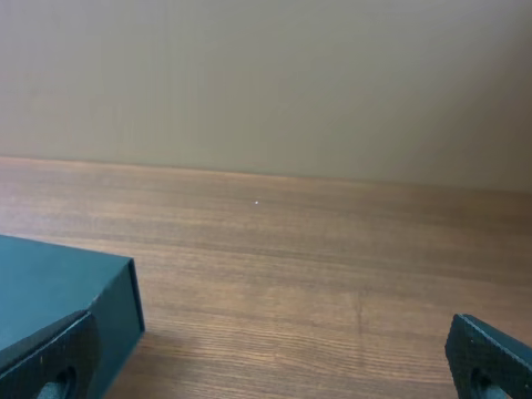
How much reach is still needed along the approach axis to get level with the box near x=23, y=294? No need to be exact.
~0.12 metres
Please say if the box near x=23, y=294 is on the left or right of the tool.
left
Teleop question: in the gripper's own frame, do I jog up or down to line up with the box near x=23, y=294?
down
